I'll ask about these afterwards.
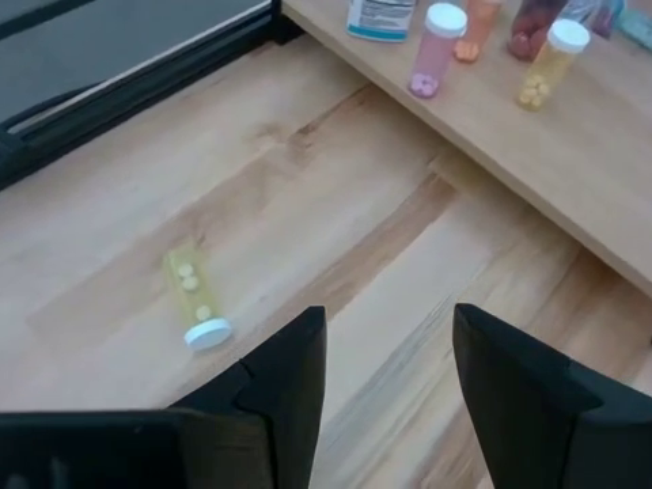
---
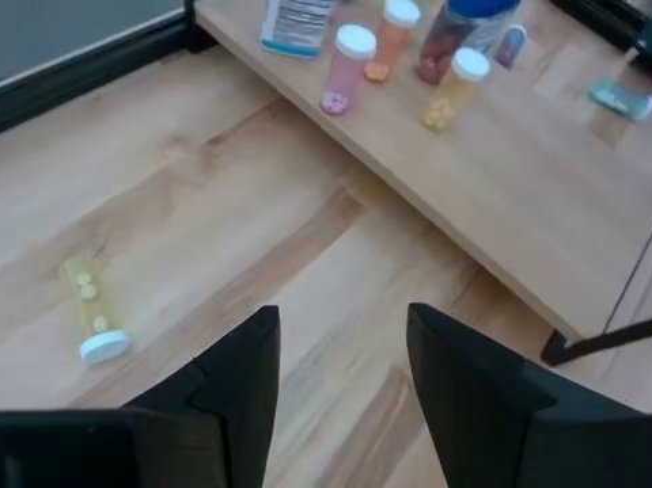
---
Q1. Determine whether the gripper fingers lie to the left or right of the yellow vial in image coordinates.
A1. left

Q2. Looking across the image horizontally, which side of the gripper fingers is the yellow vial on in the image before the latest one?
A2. right

